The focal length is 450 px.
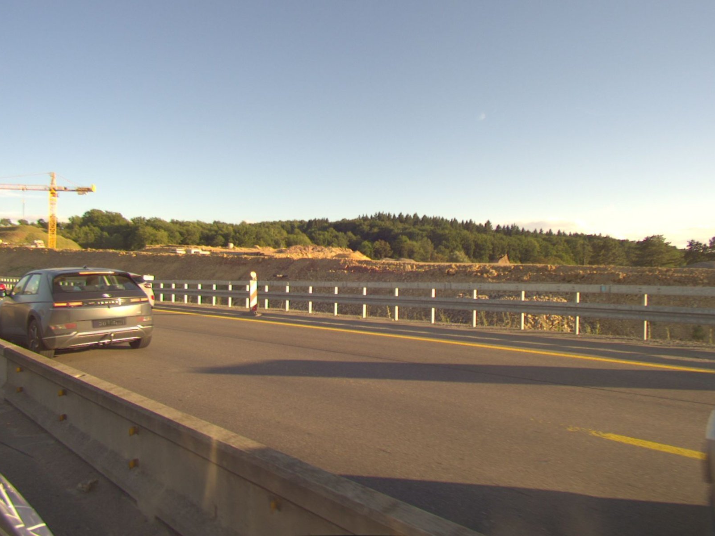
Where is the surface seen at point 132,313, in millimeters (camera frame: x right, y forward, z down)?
(-3596, 7076, 711)

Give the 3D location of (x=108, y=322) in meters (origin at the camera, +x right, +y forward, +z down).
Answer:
(-3.81, 6.79, 0.81)

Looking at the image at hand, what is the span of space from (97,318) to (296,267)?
22.2 metres

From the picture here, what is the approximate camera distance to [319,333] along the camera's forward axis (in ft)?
35.3

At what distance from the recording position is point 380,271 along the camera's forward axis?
24186 millimetres

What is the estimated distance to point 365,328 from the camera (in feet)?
38.3

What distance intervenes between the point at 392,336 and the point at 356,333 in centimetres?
104

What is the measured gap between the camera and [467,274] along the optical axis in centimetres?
2052

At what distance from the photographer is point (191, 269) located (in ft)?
122

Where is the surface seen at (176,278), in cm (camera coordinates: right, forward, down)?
(-1485, 3649, 89)

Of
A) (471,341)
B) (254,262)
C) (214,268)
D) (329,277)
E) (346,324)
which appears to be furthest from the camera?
(214,268)

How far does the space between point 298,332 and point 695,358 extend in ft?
25.7

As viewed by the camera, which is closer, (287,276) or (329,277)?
(329,277)

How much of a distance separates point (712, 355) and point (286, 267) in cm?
2468

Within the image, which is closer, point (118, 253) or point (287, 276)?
point (287, 276)

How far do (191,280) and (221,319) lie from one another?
2208cm

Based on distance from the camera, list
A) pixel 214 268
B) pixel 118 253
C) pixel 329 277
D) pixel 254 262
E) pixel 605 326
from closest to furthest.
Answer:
pixel 605 326, pixel 329 277, pixel 254 262, pixel 214 268, pixel 118 253

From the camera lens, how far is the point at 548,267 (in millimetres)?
19106

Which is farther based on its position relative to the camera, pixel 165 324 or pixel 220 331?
pixel 220 331

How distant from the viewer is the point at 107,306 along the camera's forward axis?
6921mm

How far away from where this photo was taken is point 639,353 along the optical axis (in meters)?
7.81

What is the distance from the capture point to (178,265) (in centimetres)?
3969

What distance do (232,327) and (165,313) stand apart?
4785 millimetres
